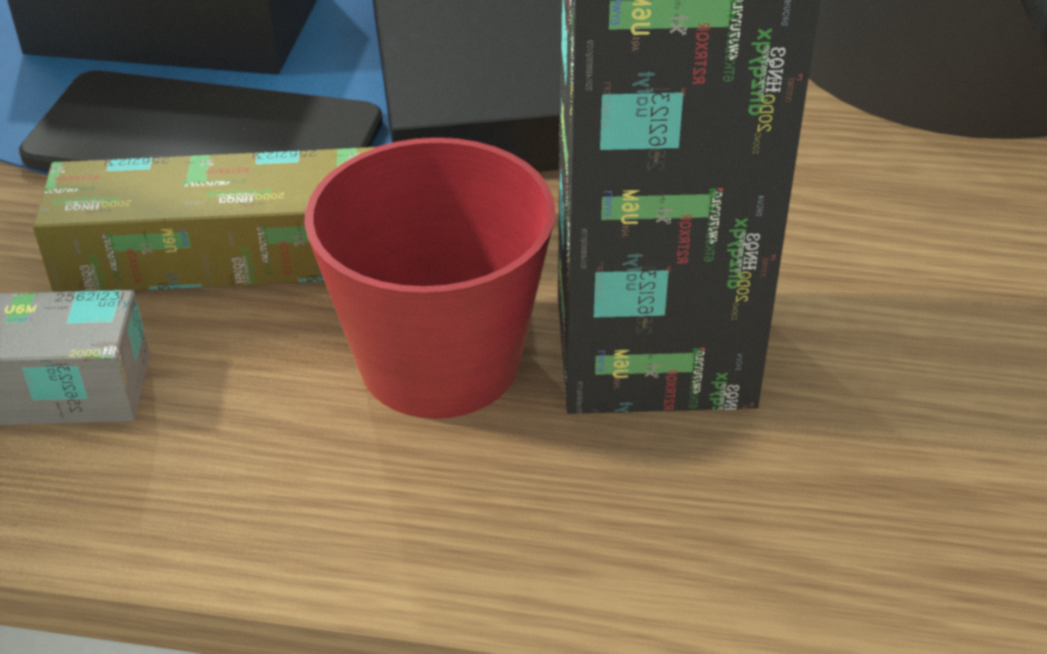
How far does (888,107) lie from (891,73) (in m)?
0.019

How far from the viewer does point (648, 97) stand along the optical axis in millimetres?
446

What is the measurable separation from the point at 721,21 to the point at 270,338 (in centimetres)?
24.1

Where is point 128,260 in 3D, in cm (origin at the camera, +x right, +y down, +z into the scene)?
(-16.3, -2.8, 58.3)

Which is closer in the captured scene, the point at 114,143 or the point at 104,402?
the point at 104,402

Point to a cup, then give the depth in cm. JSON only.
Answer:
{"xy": [433, 240], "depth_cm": 56.7}

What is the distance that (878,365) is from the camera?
0.562 meters

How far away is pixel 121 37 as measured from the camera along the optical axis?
2.351ft

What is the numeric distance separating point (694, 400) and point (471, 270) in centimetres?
10.5

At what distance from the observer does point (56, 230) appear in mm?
571

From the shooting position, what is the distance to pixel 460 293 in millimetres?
483

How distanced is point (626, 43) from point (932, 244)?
0.242m

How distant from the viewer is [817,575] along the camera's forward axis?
0.486 m

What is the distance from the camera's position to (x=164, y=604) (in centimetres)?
48.0

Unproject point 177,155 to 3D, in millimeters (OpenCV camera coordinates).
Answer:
(-160, -79, 653)

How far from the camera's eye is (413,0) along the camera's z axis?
711 millimetres

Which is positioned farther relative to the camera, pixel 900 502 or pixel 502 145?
pixel 502 145

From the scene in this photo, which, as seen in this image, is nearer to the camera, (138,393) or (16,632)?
(138,393)
